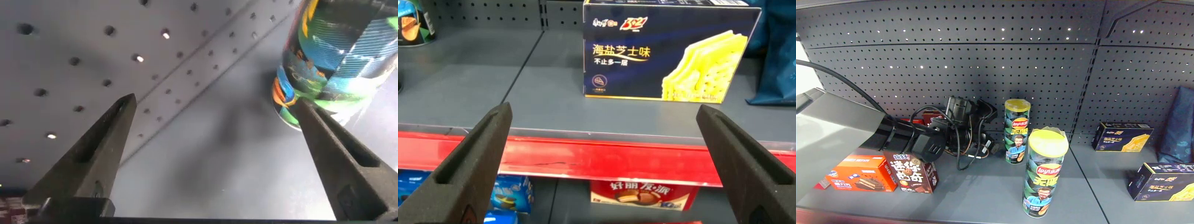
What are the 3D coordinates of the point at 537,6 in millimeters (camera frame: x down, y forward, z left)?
(-189, 434, 106)

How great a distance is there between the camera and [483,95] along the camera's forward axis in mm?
293

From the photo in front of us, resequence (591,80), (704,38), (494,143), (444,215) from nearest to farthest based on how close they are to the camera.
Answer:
(444,215)
(494,143)
(704,38)
(591,80)

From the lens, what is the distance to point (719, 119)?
0.11 metres

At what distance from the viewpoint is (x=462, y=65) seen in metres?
0.35

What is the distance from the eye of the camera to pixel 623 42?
0.809 feet

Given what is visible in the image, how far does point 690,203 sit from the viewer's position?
0.59 m

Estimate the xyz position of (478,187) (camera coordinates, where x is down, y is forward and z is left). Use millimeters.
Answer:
(26, 83, 42)

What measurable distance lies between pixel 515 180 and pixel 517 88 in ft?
0.99

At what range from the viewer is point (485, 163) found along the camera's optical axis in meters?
0.09

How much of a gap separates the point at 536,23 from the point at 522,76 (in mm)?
172

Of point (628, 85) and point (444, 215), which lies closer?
point (444, 215)

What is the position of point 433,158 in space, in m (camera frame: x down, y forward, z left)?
(0.050, 0.251, 0.175)

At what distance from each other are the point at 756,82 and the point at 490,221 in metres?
0.50

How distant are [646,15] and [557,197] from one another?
1.723 feet

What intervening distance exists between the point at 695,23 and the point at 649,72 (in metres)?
0.06

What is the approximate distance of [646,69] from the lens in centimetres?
26.2

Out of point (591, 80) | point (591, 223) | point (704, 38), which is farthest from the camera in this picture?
point (591, 223)

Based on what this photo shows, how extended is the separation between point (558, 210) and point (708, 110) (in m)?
0.56

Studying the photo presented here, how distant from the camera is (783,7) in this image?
0.973 feet

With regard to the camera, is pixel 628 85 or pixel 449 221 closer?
pixel 449 221

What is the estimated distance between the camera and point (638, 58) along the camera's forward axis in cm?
25.5

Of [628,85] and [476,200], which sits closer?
[476,200]
